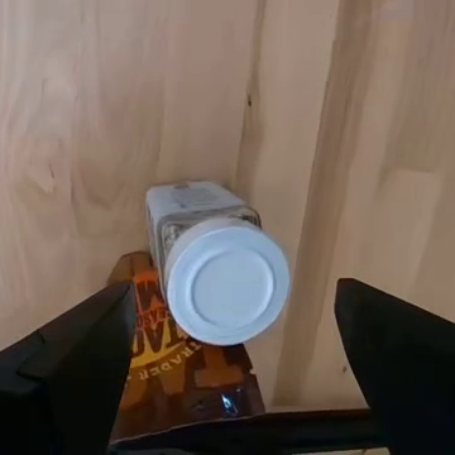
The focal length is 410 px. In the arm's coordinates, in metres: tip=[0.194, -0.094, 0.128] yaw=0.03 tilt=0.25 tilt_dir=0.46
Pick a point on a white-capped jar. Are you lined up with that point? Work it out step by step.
White-capped jar: at (220, 259)
Where the gripper would land: (205, 267)
Offset right in the image ≈ 0.005 m
Offset up in the image ≈ 0.003 m
Image right, in the arm's axes = (cos(yaw), sin(yaw)) = (cos(0.03), sin(0.03)) = (1.000, 0.030)
Image up, in the arm's axes = (-sin(yaw), cos(yaw)) = (-0.030, 1.000)
Move = offset right × image right + offset up × image up = 0.005 × (1.000, 0.030) + 0.003 × (-0.030, 1.000) = (0.005, 0.003) m
Goal = tip + move = (0.194, -0.094) + (0.005, 0.003) = (0.199, -0.091) m
Length of the move = √(0.005² + 0.003²) = 0.006 m
Lined up (within 0.02 m)? 0.006 < 0.02, so yes
